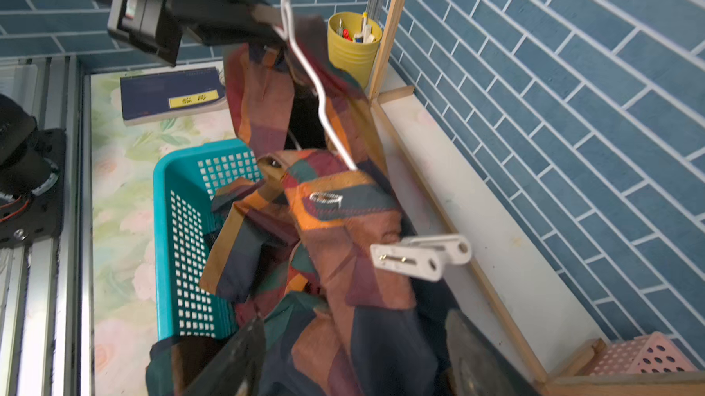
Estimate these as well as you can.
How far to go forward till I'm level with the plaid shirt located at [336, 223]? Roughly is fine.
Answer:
7 cm.
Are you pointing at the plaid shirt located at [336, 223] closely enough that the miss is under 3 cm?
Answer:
Yes.
